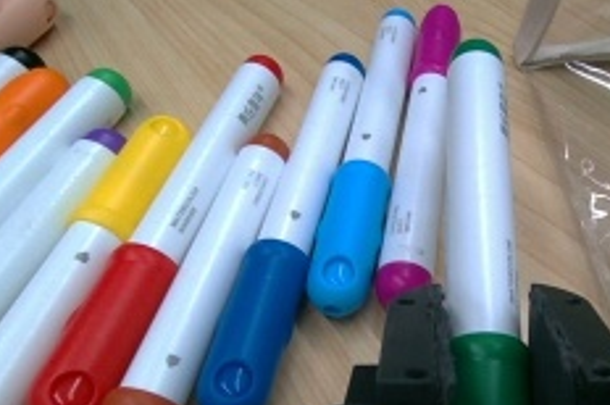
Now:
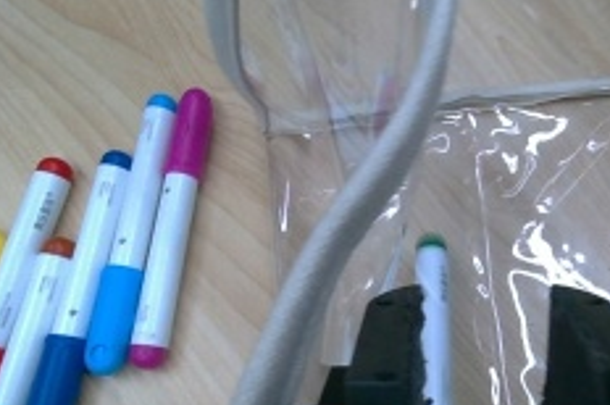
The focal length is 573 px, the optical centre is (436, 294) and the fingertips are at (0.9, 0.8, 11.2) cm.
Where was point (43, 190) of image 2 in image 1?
[253, 81]
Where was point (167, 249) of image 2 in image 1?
[428, 148]
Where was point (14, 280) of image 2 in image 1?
[205, 174]
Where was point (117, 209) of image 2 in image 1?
[350, 108]
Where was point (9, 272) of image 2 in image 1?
[202, 162]
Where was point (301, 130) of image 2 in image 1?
[563, 58]
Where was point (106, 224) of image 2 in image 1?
[338, 121]
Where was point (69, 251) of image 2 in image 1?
[285, 147]
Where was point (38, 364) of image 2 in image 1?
[234, 282]
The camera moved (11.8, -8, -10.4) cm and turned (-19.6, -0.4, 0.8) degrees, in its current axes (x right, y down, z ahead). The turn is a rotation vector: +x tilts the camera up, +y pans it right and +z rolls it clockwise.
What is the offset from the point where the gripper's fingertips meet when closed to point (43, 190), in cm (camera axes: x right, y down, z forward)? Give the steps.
In image 1: (253, 81)
Lens distortion: small
With the camera's turn undone = (253, 81) rotated by (19.6, 0.4, -0.8) degrees = (212, -182)
Parallax in y = -182 − 190 = -372 px
Pixels from centre = -182 − 294 = -476 px
Depth = (focal length × move down − pixels from centre × move ahead) / parallax = (573 × (-8) − (-476) × (-10.4)) / (-372) = (-4584 − 4950.4) / (-372) = -9534.4 / (-372) = 25.6 cm
Right of the camera ≈ -17.8 cm
Down from the camera ≈ -4.7 cm
Offset = (right, down, depth) − fingertips = (-17.8, -4.7, 25.6) − (0.9, 0.8, 11.2) = (-18.7, -5.5, 14.4) cm
If I closed now, would that point be between the fingertips? no
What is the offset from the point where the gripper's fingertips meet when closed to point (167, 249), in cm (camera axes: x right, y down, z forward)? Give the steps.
In image 1: (428, 148)
Lens distortion: small
With the camera's turn undone = (428, 148) rotated by (19.6, 0.4, -0.8) degrees = (427, -91)
Parallax in y = -91 − 249 = -340 px
Pixels from centre = -91 − 294 = -385 px
Depth = (focal length × move down − pixels from centre × move ahead) / parallax = (573 × (-8) − (-385) × (-10.4)) / (-340) = (-4584 − 4004) / (-340) = -8588 / (-340) = 25.3 cm
Right of the camera = (x − centre x) × depth / focal length = (167 − 436) × 25.3 / 573 = -11.9 cm
Down from the camera = (y − centre y) × depth / focal length = (249 − 294) × 25.3 / 573 = -2.0 cm
Offset = (right, down, depth) − fingertips = (-11.9, -2.0, 25.3) − (0.9, 0.8, 11.2) = (-12.8, -2.8, 14.1) cm
If I closed now, would that point be between the fingertips? no
